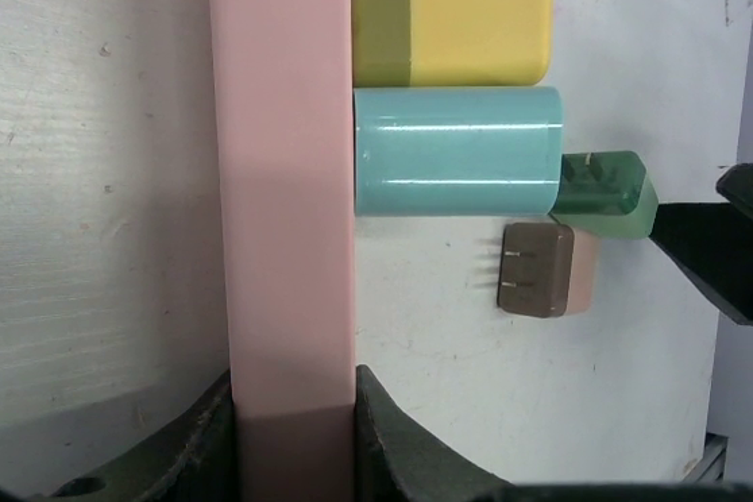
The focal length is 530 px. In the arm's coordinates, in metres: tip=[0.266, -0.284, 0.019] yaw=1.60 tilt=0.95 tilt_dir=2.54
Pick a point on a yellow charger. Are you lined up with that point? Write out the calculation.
Yellow charger: at (450, 20)
Where the gripper would land if lowered straight down: (272, 363)
Error right in the image ~ 0.008 m
Error up in the image ~ 0.086 m
Image right, in the arm's axes = (cos(yaw), sin(yaw)) = (cos(1.60), sin(1.60)) = (-0.029, 1.000)
Image up, in the arm's axes = (-sin(yaw), cos(yaw)) = (-1.000, -0.029)
Move = error right * image right + error up * image up = 0.008 * (-0.029, 1.000) + 0.086 * (-1.000, -0.029) = (-0.086, 0.006) m
Goal = tip + move = (0.266, -0.284) + (-0.086, 0.006) = (0.180, -0.278) m
Distance to move = sqrt((-0.086)**2 + 0.006**2) = 0.086 m
Lined up (within 0.02 m)? 0.086 >= 0.02, so no
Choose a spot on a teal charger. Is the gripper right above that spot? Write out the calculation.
Teal charger: at (456, 149)
Where the gripper would land if lowered straight down: (272, 363)
Error right in the image ~ 0.007 m
Error up in the image ~ 0.058 m
Image right, in the arm's axes = (cos(yaw), sin(yaw)) = (cos(1.60), sin(1.60)) = (-0.029, 1.000)
Image up, in the arm's axes = (-sin(yaw), cos(yaw)) = (-1.000, -0.029)
Move = error right * image right + error up * image up = 0.007 * (-0.029, 1.000) + 0.058 * (-1.000, -0.029) = (-0.058, 0.005) m
Goal = tip + move = (0.266, -0.284) + (-0.058, 0.005) = (0.208, -0.279) m
Distance to move = sqrt((-0.058)**2 + 0.005**2) = 0.058 m
Lined up (within 0.02 m)? 0.058 >= 0.02, so no
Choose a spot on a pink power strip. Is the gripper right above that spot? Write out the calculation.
Pink power strip: at (288, 162)
Where the gripper would land if lowered straight down: (272, 363)
Error right in the image ~ -0.025 m (measured in the arm's xy plane; from this camera angle, the point appears right of the landing spot)
Error up in the image ~ 0.054 m
Image right, in the arm's axes = (cos(yaw), sin(yaw)) = (cos(1.60), sin(1.60)) = (-0.029, 1.000)
Image up, in the arm's axes = (-sin(yaw), cos(yaw)) = (-1.000, -0.029)
Move = error right * image right + error up * image up = -0.025 * (-0.029, 1.000) + 0.054 * (-1.000, -0.029) = (-0.053, -0.027) m
Goal = tip + move = (0.266, -0.284) + (-0.053, -0.027) = (0.213, -0.311) m
Distance to move = sqrt((-0.053)**2 + (-0.027)**2) = 0.059 m
Lined up (within 0.02 m)? 0.059 >= 0.02, so no
